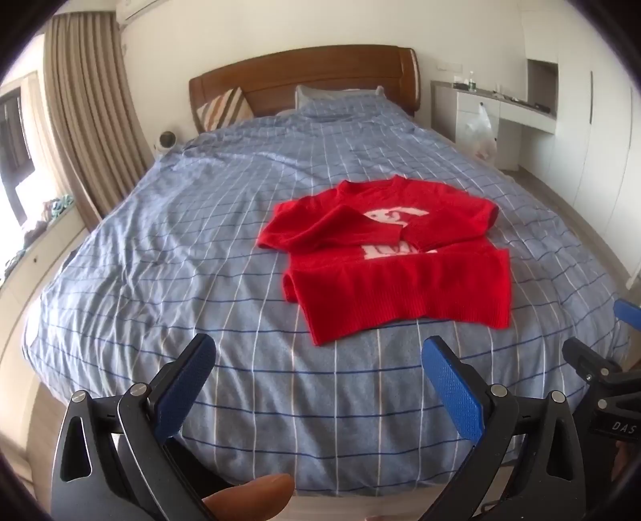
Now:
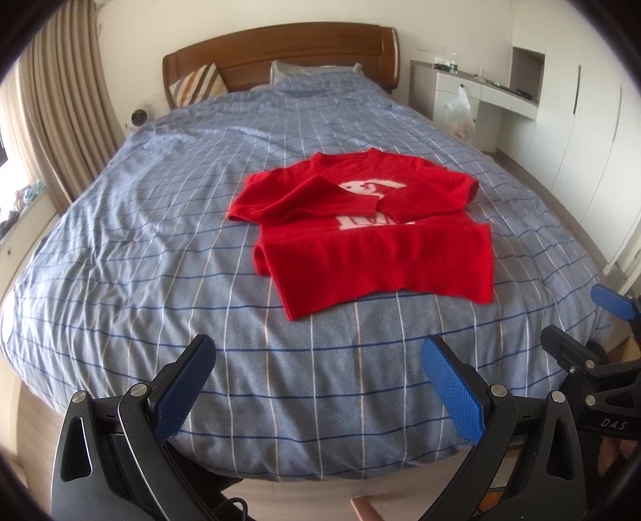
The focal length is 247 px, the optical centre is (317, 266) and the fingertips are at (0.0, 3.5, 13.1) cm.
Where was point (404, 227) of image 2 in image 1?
[426, 256]
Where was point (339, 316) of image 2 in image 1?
[362, 342]
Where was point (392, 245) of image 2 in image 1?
[414, 273]
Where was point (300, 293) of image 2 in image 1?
[325, 319]
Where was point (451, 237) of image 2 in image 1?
[470, 264]
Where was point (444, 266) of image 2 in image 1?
[463, 293]
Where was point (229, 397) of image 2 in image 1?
[254, 414]
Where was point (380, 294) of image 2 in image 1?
[402, 322]
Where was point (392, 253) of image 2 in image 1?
[413, 281]
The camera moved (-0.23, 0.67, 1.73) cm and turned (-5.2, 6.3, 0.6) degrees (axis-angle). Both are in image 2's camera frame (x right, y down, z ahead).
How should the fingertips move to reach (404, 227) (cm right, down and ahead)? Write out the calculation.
In image 1: (426, 256)
Lens distortion: small
Without the rotation = (426, 256) rotated by (5.2, -6.3, -0.6) degrees = (395, 233)
Shift in x = 395 − 404 = -9 px, too small to triangulate
Depth by eye ≈ 30.6 cm
Right of the camera ≈ 11.4 cm
Down from the camera ≈ -5.0 cm
Offset = (right, down, depth) − fingertips = (11.4, -5.0, 30.6) − (0.0, 3.5, 13.1) = (11.4, -8.5, 17.5) cm
If I closed now, would that point be between the fingertips? no
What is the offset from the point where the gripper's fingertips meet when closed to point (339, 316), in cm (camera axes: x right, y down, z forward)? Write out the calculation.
In image 1: (362, 342)
Lens distortion: small
Without the rotation = (362, 342) rotated by (5.2, -6.3, -0.6) degrees = (334, 317)
Shift in x = 334 − 339 = -5 px, too small to triangulate
Depth by eye ≈ 25.8 cm
Right of the camera ≈ 2.4 cm
Down from the camera ≈ 5.4 cm
Offset = (right, down, depth) − fingertips = (2.4, 5.4, 25.8) − (0.0, 3.5, 13.1) = (2.4, 1.9, 12.7) cm
If I closed now, would that point be between the fingertips? no
